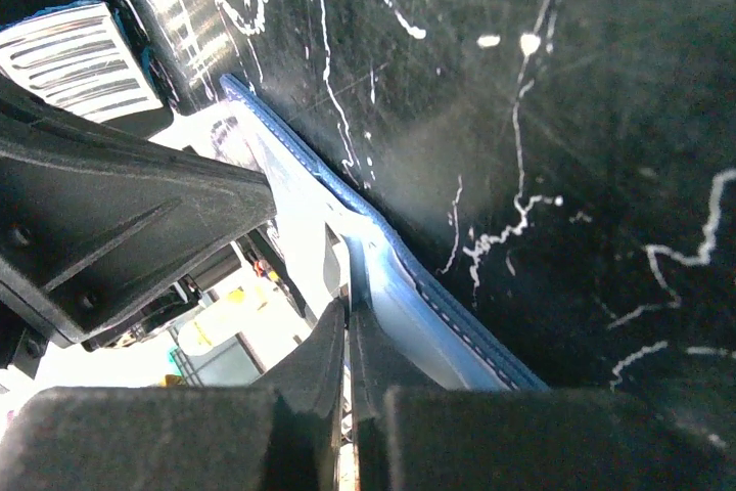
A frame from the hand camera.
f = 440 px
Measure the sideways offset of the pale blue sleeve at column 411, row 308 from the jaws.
right 1.5 centimetres
